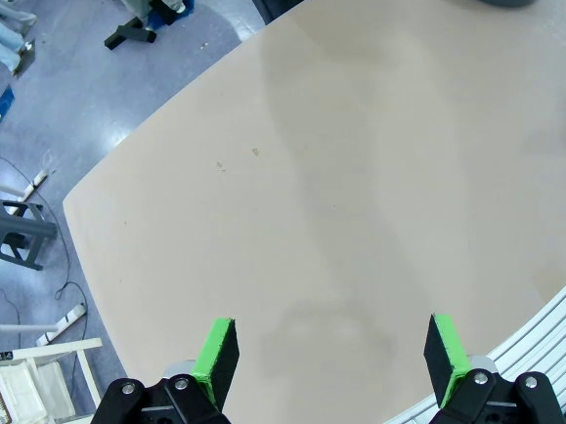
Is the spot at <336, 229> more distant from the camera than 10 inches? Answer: Yes
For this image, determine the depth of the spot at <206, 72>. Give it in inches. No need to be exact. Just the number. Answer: 22
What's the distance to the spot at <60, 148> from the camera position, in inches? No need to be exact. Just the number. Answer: 74
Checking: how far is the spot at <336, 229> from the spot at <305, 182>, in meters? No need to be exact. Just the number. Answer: 0.08
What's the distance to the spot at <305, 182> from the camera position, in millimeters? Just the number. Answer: 465
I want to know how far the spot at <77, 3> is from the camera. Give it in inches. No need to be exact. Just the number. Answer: 87
